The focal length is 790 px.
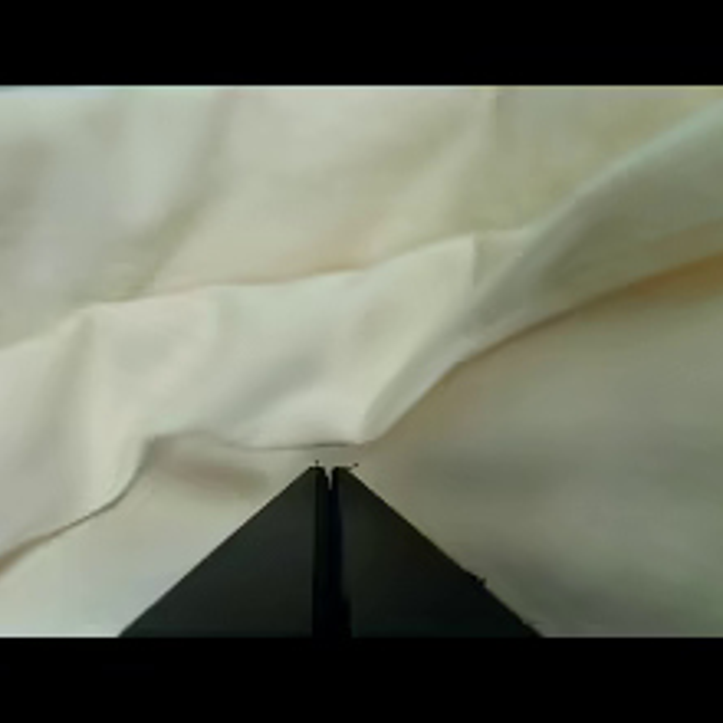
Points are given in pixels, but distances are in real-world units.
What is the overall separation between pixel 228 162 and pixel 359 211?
0.040 metres

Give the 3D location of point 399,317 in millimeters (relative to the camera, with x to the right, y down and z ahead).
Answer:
(11, -12, 222)

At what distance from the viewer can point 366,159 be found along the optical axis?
0.693ft

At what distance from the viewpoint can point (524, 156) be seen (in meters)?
0.242

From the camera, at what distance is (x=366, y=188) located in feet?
0.701

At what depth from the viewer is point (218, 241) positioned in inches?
7.82

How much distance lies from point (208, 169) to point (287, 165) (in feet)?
0.067

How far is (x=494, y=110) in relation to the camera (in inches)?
9.14

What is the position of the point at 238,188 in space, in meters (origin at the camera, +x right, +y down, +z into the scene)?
(-0.030, -0.043, 0.195)

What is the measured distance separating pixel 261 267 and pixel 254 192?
0.020 meters

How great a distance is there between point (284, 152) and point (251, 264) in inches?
1.16

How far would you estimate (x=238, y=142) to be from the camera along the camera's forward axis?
0.191 metres

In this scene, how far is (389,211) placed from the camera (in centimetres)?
22.0

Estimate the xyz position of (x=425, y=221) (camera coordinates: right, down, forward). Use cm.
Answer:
(1.8, -4.0, 22.6)

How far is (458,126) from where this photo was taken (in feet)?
0.744

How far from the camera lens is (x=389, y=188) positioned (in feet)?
0.716

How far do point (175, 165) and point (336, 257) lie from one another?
0.166 feet

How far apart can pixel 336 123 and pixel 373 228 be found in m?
0.030
